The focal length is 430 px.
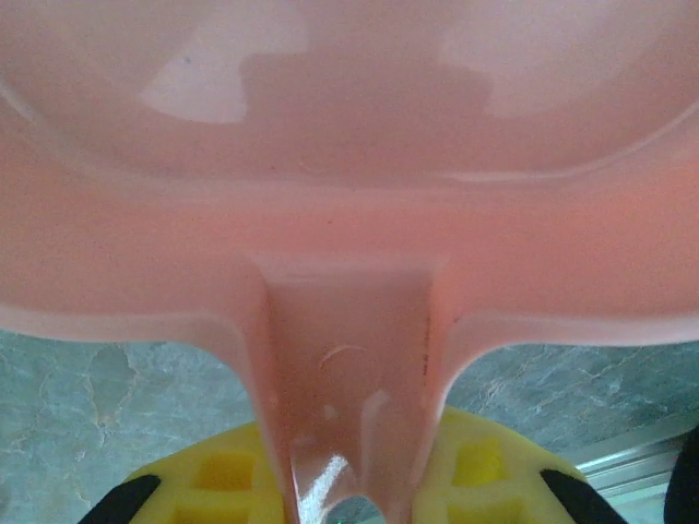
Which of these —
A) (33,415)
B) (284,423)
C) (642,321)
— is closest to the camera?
(642,321)

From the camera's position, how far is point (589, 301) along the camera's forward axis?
0.052 meters

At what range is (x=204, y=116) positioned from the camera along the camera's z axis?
0.227ft

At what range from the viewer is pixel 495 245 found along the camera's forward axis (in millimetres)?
63

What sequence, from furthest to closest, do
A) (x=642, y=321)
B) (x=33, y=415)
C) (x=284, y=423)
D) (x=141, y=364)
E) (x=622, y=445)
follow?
(x=622, y=445), (x=33, y=415), (x=141, y=364), (x=284, y=423), (x=642, y=321)

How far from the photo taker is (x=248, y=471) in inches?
2.68

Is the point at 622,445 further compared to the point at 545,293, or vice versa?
the point at 622,445

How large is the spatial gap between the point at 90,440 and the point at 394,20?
221 millimetres

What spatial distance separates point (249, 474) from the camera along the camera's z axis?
0.223 ft

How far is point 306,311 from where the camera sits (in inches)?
2.41

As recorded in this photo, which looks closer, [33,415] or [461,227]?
[461,227]

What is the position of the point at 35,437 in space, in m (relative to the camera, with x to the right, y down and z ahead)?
(-0.141, 0.080, 0.195)

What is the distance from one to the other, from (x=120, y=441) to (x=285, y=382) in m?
0.178

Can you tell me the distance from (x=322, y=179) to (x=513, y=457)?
0.053 meters

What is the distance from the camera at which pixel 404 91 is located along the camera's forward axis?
0.218ft

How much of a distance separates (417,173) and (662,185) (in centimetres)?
3.7

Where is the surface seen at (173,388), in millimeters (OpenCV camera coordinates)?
(-68, 50, 170)

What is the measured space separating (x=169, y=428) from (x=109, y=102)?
16.4 centimetres

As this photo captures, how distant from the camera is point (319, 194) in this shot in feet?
0.234

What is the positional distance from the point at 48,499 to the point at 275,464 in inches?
10.52

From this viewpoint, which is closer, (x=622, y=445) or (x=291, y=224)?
(x=291, y=224)

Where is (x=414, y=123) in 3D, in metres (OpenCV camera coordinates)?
(0.011, -0.022, 0.069)

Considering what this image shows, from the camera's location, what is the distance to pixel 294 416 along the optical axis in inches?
2.73
